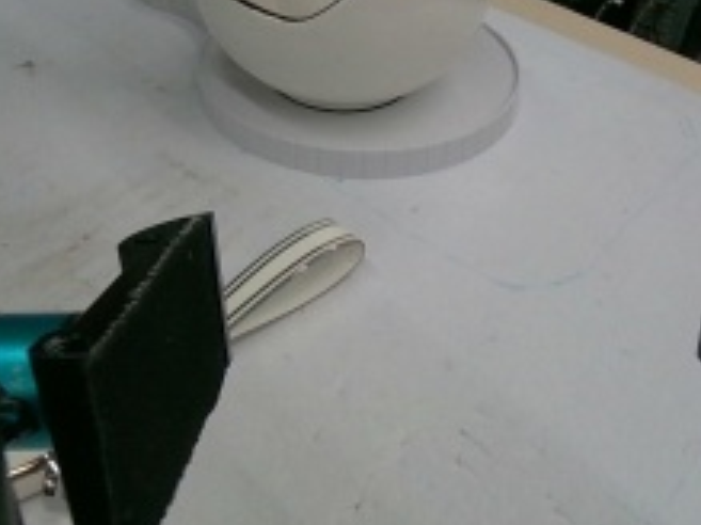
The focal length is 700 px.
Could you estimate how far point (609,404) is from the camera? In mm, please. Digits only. 233
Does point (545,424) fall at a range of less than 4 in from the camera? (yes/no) No
